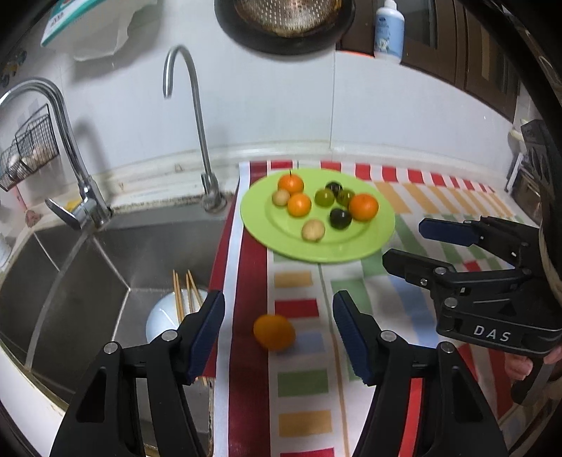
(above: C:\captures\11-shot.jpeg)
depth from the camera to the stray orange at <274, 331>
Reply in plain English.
The photo places the stray orange at <274, 331> at a depth of 16 centimeters.
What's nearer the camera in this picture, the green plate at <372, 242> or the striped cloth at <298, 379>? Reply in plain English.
Out of the green plate at <372, 242> and the striped cloth at <298, 379>, closest to the camera is the striped cloth.
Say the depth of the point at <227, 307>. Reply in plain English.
As far as I can tell, the point at <227, 307> is 20 centimeters from the camera.
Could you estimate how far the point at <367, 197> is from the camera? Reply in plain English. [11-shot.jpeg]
The camera sees the point at <367, 197> at a depth of 27 centimeters.
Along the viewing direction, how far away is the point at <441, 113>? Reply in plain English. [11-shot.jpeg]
The point at <441, 113> has a depth from the camera of 32 centimeters.
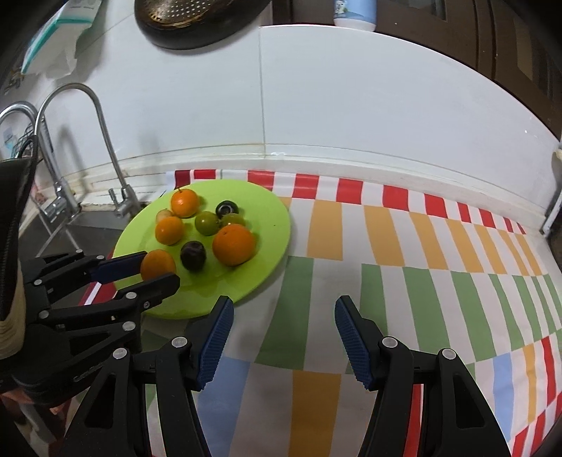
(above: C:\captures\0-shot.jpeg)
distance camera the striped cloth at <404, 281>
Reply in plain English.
The camera is separated from the striped cloth at <404, 281> by 20 centimeters.
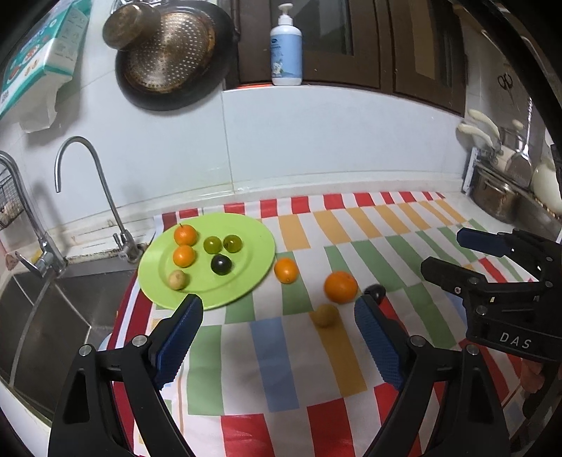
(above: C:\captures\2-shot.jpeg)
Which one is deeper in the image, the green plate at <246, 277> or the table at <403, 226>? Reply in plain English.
Out of the table at <403, 226> and the green plate at <246, 277>, the one further from the camera is the table.
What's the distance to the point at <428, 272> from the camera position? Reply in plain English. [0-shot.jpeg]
Looking through the camera, the point at <428, 272> is about 20 centimeters away.
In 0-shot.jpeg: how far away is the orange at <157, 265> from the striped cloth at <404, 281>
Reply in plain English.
Between the striped cloth at <404, 281> and the orange at <157, 265>, the distance is 23 centimeters.
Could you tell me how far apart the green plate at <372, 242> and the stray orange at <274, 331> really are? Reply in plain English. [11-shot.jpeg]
Straight-line distance, the green plate at <372, 242> to the stray orange at <274, 331>: 16 centimeters.
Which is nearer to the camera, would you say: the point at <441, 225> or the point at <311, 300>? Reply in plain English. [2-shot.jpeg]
In the depth comparison of the point at <441, 225> and the point at <311, 300>, the closer one is the point at <311, 300>.
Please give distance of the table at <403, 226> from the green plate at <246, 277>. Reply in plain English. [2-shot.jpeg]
distance from the table at <403, 226> to the green plate at <246, 277> is roughly 32 centimeters
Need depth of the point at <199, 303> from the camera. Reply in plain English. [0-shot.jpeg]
From the lens, the point at <199, 303> is about 17 centimeters away.
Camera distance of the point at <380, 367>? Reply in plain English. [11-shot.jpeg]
The photo places the point at <380, 367> at a depth of 6 centimeters.
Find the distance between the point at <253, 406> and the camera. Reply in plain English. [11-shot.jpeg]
The point at <253, 406> has a depth from the camera of 13 centimeters.
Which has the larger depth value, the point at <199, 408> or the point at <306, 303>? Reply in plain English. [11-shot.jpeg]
When the point at <199, 408> and the point at <306, 303> are compared by camera distance, the farther is the point at <199, 408>.
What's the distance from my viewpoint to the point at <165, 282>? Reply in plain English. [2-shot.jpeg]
Measured from the camera, the point at <165, 282> is 27 centimeters away.
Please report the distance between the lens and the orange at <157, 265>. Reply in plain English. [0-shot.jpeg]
As far as I can tell, the orange at <157, 265> is 15 centimeters from the camera.
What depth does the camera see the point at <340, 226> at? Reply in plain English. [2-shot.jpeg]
The point at <340, 226> is at a depth of 38 centimeters.
